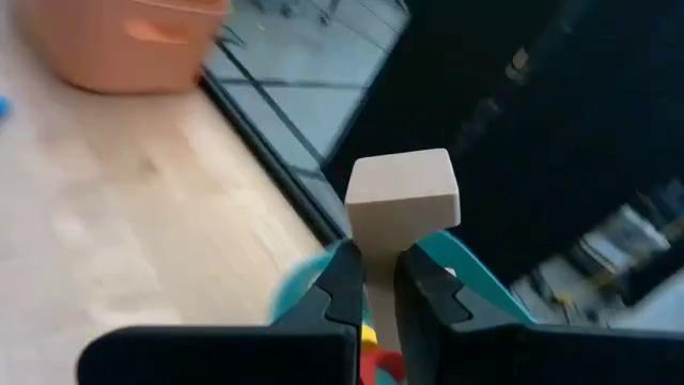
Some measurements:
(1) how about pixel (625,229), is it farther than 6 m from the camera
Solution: no
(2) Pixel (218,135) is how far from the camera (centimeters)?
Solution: ~42.4 cm
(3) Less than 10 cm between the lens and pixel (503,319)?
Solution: yes
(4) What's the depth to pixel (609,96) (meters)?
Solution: ~0.943 m
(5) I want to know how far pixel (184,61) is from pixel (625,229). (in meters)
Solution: ~3.795 m
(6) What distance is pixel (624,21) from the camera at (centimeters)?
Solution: ~88.4 cm
